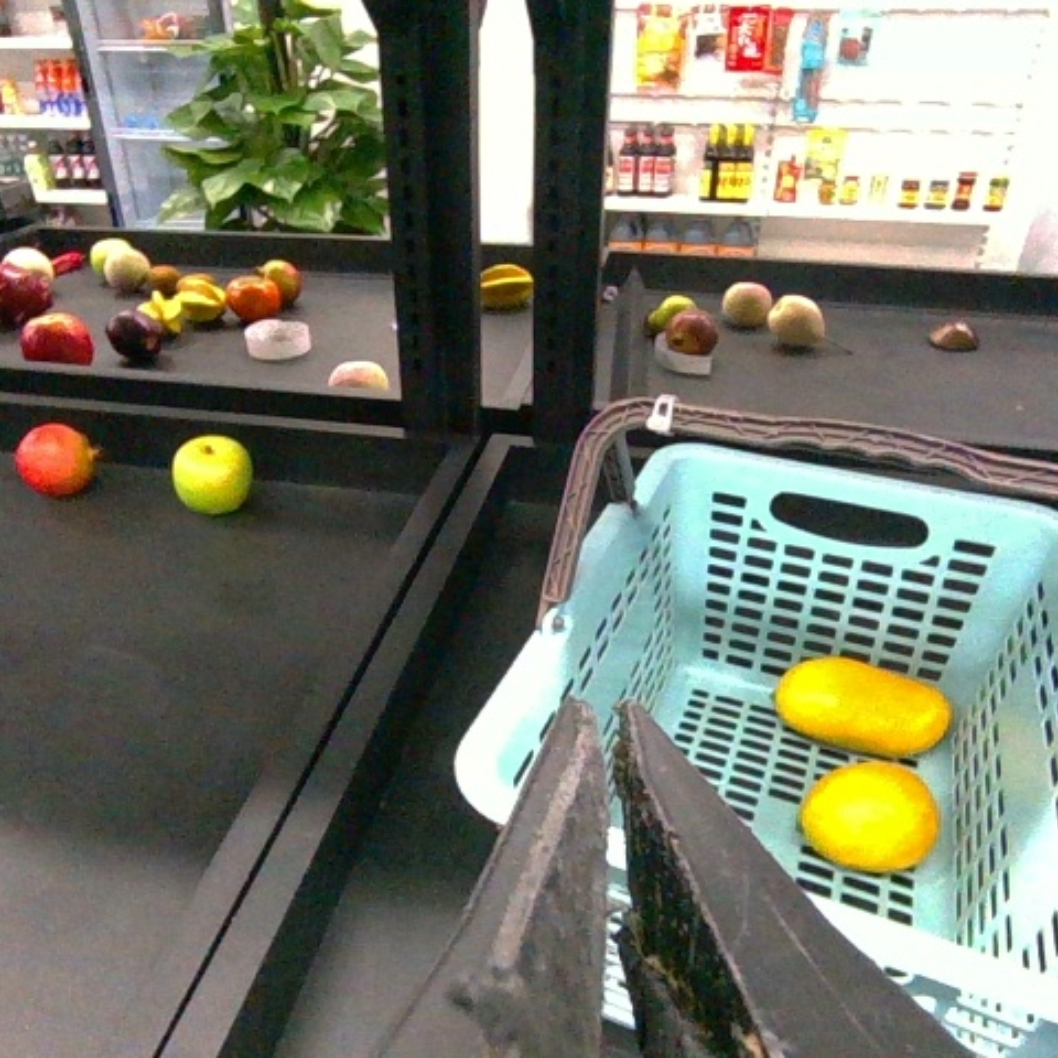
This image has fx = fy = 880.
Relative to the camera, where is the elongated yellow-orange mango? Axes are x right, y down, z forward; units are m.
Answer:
0.249, 0.118, 0.616
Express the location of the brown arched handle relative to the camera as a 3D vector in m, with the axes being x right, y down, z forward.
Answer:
0.164, -0.043, 0.408
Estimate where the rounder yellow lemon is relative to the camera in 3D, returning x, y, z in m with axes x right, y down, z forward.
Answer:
0.222, 0.170, 0.544
